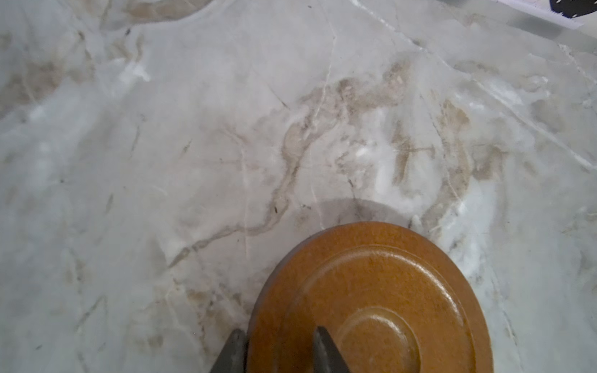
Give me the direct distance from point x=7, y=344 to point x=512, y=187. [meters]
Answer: 0.232 meters
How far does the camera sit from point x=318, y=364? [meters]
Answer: 0.078 meters
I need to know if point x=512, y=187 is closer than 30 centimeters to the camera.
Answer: Yep
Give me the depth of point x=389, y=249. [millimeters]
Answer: 102 millimeters
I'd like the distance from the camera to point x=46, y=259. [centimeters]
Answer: 7.8 centimeters
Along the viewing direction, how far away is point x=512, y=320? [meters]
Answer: 0.126 meters
